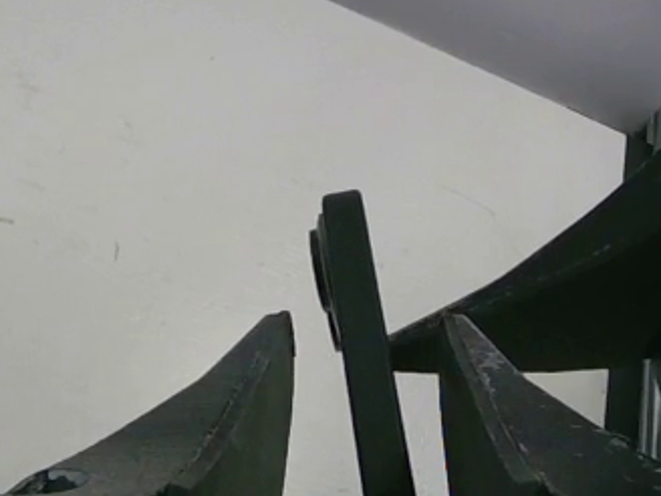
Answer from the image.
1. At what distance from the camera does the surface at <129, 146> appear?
Maybe 535 mm.
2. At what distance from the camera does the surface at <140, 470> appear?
Maybe 79 mm.
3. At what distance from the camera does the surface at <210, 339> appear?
Maybe 487 mm.
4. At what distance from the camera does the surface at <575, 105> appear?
Maybe 745 mm.
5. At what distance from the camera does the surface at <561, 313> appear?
Maybe 203 mm.
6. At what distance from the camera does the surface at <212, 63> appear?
Maybe 587 mm.
